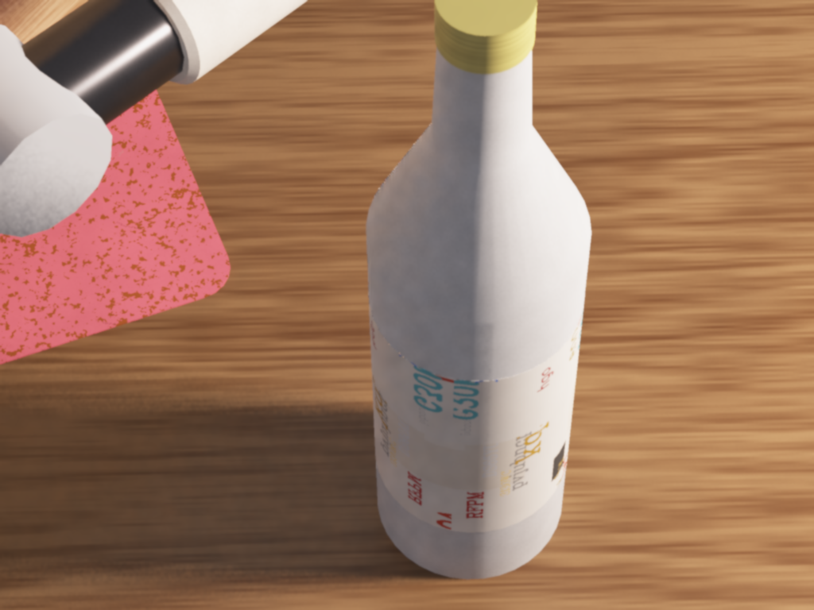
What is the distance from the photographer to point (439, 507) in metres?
0.798

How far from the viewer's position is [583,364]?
90.0cm

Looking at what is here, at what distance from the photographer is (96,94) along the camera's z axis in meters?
0.762

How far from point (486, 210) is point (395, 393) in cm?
10.9

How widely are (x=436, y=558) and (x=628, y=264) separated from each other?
0.572 feet

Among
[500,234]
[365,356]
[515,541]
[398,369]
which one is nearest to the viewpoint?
[500,234]

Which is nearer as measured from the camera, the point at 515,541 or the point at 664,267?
the point at 515,541

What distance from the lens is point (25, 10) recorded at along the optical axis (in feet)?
3.098

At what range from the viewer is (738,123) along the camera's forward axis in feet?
3.191

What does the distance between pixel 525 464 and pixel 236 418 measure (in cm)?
16.0

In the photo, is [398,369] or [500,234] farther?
[398,369]

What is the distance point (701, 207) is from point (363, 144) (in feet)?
0.515

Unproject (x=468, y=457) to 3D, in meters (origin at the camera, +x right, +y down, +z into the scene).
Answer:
(0.022, 0.055, 0.762)

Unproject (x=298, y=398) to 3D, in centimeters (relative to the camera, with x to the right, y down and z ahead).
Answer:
(-4.6, 4.0, 89.1)

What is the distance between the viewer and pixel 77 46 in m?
0.760

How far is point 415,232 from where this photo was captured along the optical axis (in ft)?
2.233

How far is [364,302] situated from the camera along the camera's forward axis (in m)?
0.919

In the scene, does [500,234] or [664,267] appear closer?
[500,234]

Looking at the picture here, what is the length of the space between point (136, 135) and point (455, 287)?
0.329 m

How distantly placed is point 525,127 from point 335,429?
0.262 m

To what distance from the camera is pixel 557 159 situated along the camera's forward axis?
0.962 metres

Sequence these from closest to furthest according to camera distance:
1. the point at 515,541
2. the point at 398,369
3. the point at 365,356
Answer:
the point at 398,369 → the point at 515,541 → the point at 365,356

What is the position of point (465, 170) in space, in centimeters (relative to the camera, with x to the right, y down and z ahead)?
(1.8, -4.2, 65.9)
